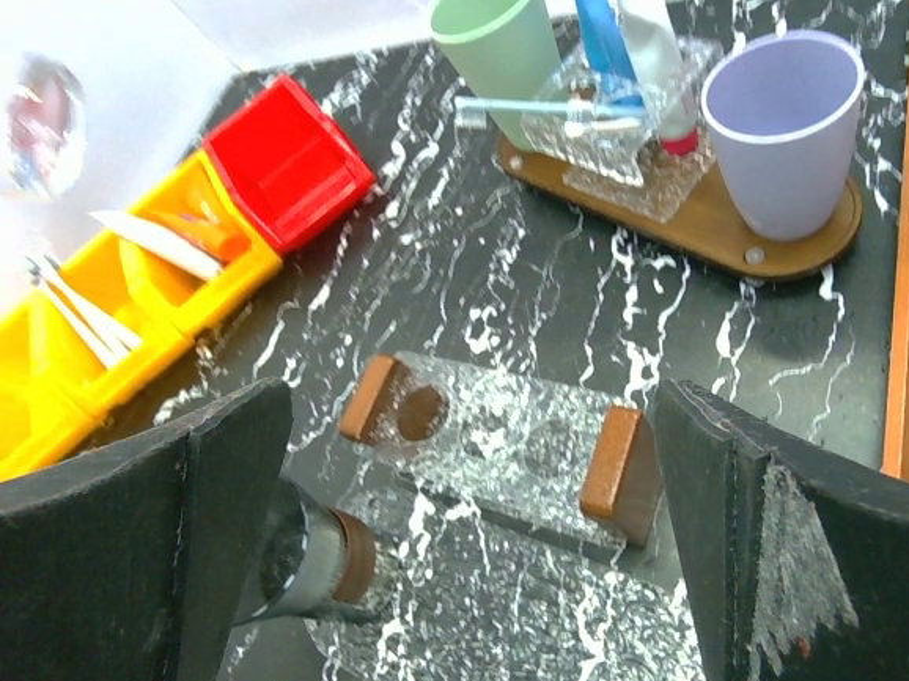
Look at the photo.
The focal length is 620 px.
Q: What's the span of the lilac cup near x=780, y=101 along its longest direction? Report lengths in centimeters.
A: approx. 11.4 centimeters
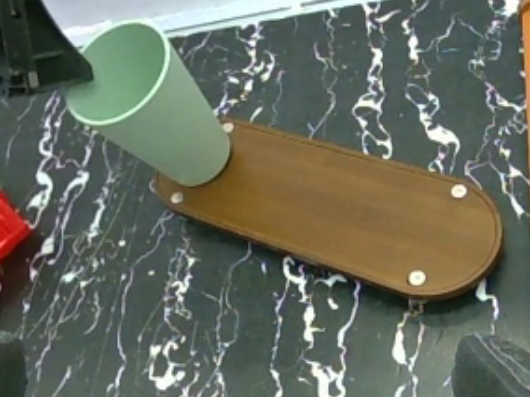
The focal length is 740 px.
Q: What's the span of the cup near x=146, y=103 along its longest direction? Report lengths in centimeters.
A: approx. 13.7 centimeters
